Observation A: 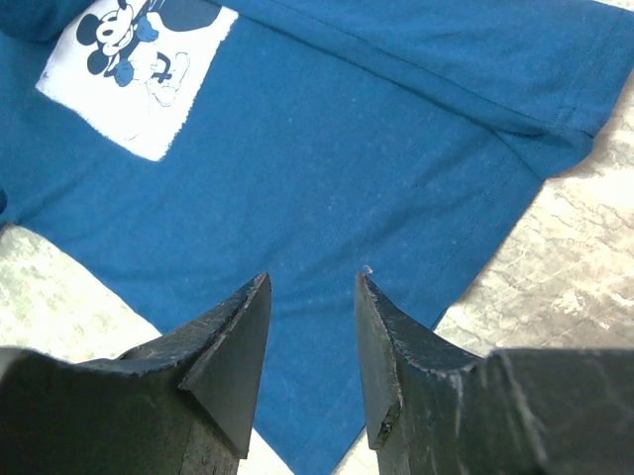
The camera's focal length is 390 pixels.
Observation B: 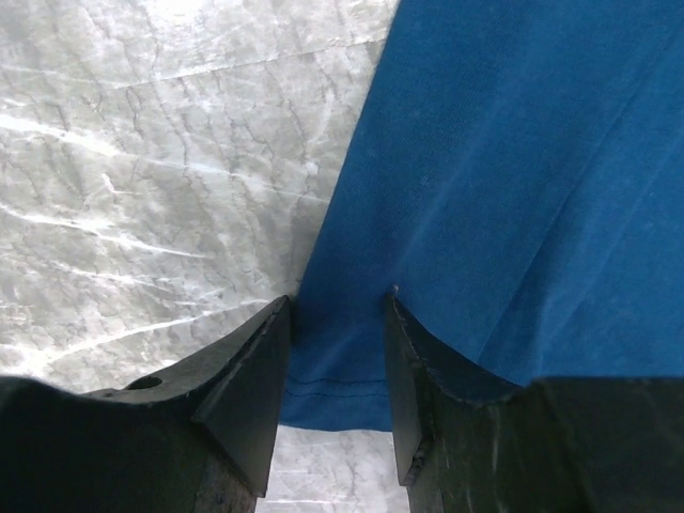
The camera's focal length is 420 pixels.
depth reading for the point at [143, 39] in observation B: 11.0 centimeters
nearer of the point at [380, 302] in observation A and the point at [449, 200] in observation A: the point at [380, 302] in observation A
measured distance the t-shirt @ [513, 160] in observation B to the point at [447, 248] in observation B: 3.5 centimeters
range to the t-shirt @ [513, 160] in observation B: 13.0 centimeters
